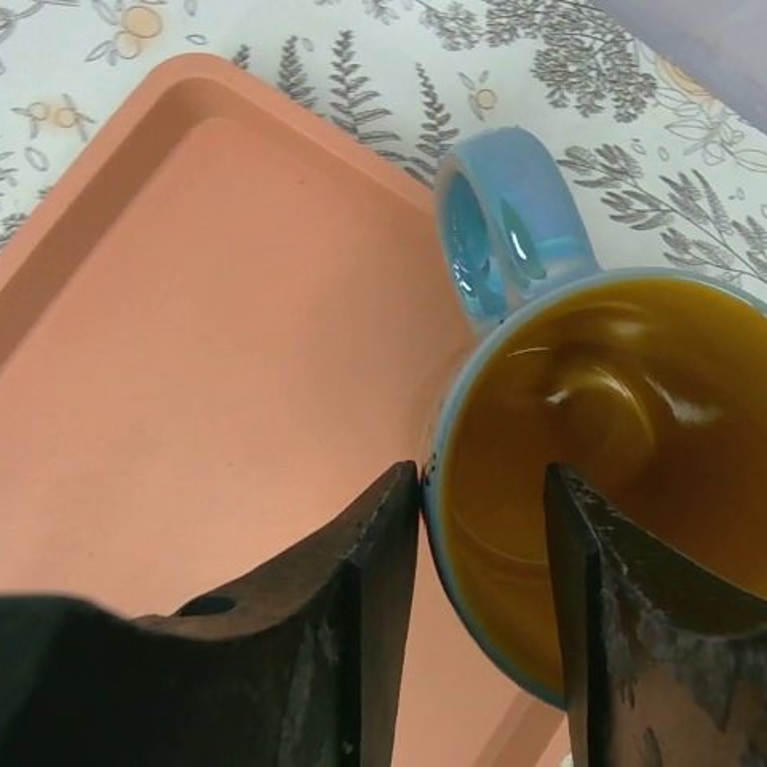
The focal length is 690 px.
Q1. left or right: gripper position relative to the blue mug at (649, 432) in the image?
A1. left

Q2. Assume the gripper stays where it is. Does the pink tray at (122, 320) need to move right to align with it?
A2. yes

Q3. On the screen, to get to the blue mug at (649, 432), which vertical direction does the handle at (497, 224) need to take?
A3. down

Q4. When the blue mug at (649, 432) is moved to the handle at (497, 224), does it go right or left in the photo?
A4. left

